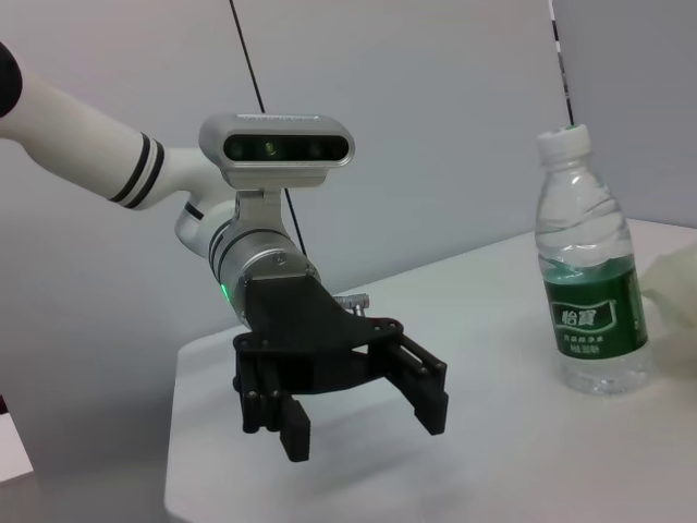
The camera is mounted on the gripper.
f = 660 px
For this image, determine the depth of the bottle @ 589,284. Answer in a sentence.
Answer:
In camera coordinates, the bottle @ 589,284 has a depth of 42.3 cm.
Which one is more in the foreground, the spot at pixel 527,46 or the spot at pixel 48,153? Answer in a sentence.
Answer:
Comparing the spot at pixel 527,46 and the spot at pixel 48,153, the smaller distance from the camera belongs to the spot at pixel 48,153.
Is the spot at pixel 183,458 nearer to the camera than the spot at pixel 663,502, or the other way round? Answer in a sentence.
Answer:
Comparing the spot at pixel 663,502 and the spot at pixel 183,458, the smaller distance from the camera belongs to the spot at pixel 663,502.
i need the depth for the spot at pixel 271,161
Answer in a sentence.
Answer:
The range from the camera to the spot at pixel 271,161 is 40.4 cm.
